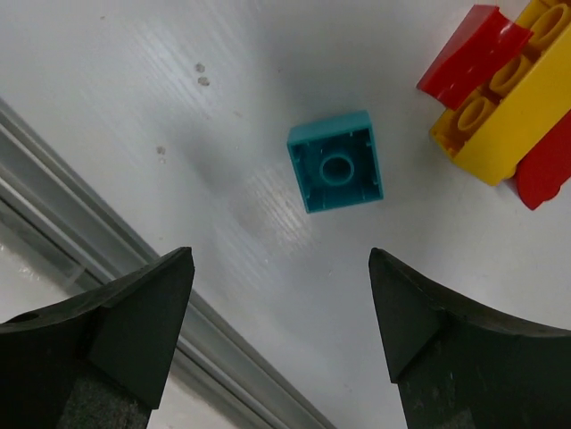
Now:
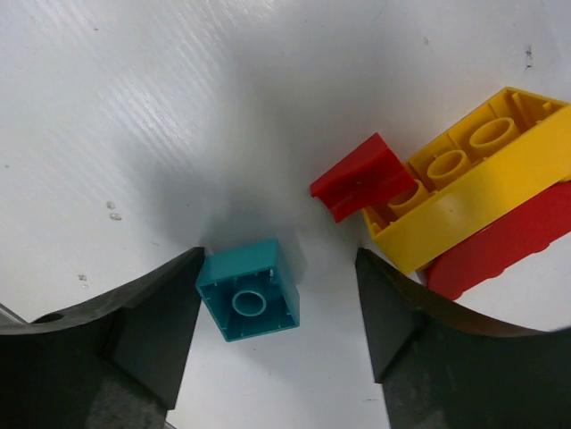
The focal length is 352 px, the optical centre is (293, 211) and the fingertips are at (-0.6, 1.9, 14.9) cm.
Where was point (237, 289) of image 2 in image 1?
[326, 154]
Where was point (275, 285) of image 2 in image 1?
[368, 148]
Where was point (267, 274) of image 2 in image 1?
[362, 135]
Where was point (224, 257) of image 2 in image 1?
[313, 126]
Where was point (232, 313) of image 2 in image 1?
[316, 184]
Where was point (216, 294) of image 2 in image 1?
[303, 159]
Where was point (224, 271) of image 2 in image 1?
[316, 132]
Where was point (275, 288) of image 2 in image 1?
[366, 154]
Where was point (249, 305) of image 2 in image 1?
[334, 174]
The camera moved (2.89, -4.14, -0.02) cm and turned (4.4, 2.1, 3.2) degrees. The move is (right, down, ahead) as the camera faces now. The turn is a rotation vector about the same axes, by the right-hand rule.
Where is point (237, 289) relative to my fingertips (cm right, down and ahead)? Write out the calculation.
Same point in image 1: (326, 154)
Lens distortion: small
Without the rotation = (326, 154) rotated by (-4.4, -2.1, -3.2) degrees = (310, 180)
Parallax in y = 180 - 289 = -109 px
Pixels from centre = 180 - 211 = -31 px
Depth = (focal length · move down - pixels from centre · move ahead) / parallax = (352 · (-4.14) - (-31) · (-0.02)) / (-109) = (-1457.28 - 0.62) / (-109) = -1457.9 / (-109) = 13.4 cm
Right of the camera = (x - centre x) · depth / focal length = (237 - 293) · 13.4 / 352 = -2.1 cm
Down from the camera = (y - centre y) · depth / focal length = (289 - 211) · 13.4 / 352 = 3.0 cm
From the fingertips = (right, down, depth) - fingertips = (-2.1, 3.0, 13.4) - (-0.6, 1.9, 14.9) = (-1.5, 1.1, -1.5) cm
Between the fingers? yes
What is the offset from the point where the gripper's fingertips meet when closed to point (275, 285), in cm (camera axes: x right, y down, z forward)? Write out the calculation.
Same point in image 1: (368, 148)
Lens distortion: small
Without the rotation = (368, 148) rotated by (-4.4, -2.1, -3.2) degrees = (351, 172)
Parallax in y = 172 - 285 = -113 px
Pixels from centre = 172 - 211 = -39 px
Depth = (focal length · move down - pixels from centre · move ahead) / parallax = (352 · (-4.14) - (-39) · (-0.02)) / (-113) = (-1457.28 - 0.78) / (-113) = -1458.06 / (-113) = 12.9 cm
Right of the camera = (x - centre x) · depth / focal length = (275 - 293) · 12.9 / 352 = -0.7 cm
Down from the camera = (y - centre y) · depth / focal length = (285 - 211) · 12.9 / 352 = 2.7 cm
From the fingertips = (right, down, depth) - fingertips = (-0.7, 2.7, 12.9) - (-0.6, 1.9, 14.9) = (-0.1, 0.8, -2.0) cm
Between the fingers? maybe
